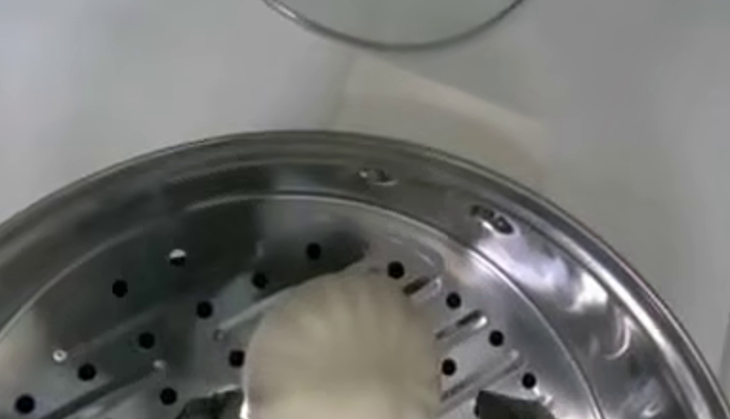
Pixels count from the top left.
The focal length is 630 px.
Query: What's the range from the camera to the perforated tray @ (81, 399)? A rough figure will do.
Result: Roughly 23 cm.
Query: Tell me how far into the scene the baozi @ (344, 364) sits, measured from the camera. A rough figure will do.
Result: I'd say 21 cm.
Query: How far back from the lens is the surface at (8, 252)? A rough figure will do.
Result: Approximately 17 cm.
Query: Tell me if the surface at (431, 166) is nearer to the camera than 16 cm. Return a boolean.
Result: False
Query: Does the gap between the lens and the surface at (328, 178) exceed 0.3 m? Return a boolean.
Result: False
